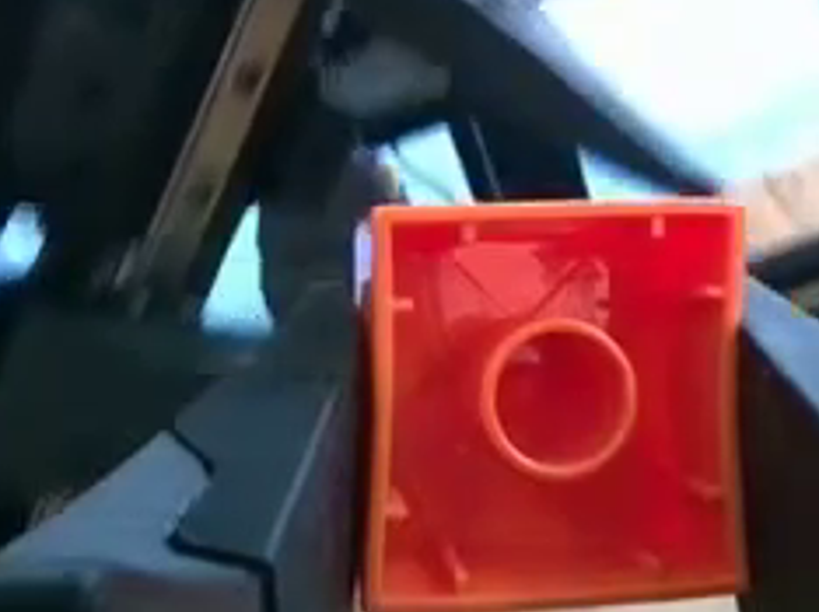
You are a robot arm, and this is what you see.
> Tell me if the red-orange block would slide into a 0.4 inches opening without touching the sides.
No.
